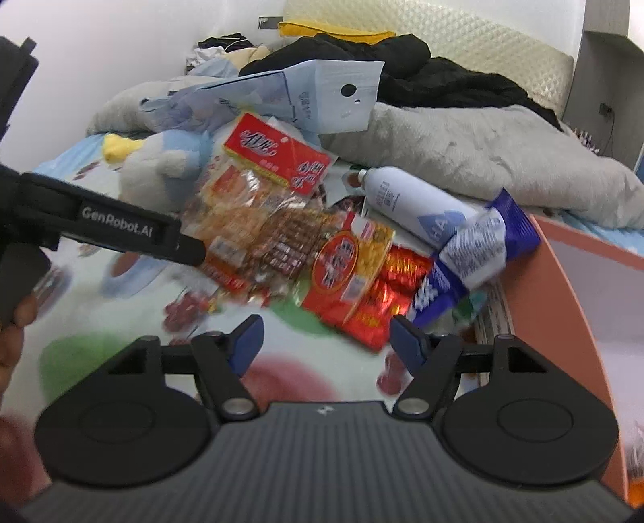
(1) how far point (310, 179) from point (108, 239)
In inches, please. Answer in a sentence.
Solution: distance from point (310, 179) to point (108, 239) is roughly 7.9 inches
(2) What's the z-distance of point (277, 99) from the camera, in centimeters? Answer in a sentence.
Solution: In camera coordinates, point (277, 99) has a depth of 29.9 centimeters.
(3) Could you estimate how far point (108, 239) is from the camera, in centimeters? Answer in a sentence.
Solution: From the viewpoint of this photo, point (108, 239) is 10.0 centimeters away.
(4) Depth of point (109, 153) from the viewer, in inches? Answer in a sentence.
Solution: From where the picture was taken, point (109, 153) is about 9.8 inches away.
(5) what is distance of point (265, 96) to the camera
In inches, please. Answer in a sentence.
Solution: Along the camera's viewing axis, point (265, 96) is 11.5 inches out.
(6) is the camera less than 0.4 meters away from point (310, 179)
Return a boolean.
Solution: True
